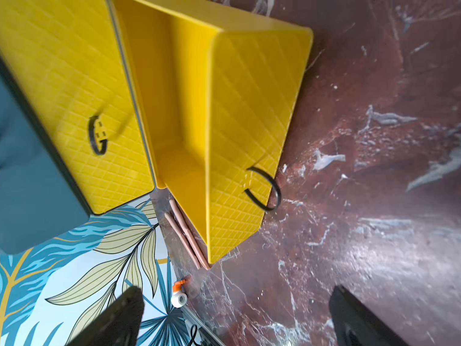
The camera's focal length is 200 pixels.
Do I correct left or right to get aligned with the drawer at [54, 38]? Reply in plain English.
Confirmed: left.
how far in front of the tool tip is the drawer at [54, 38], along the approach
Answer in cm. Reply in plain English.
Around 9.9 centimeters to go.
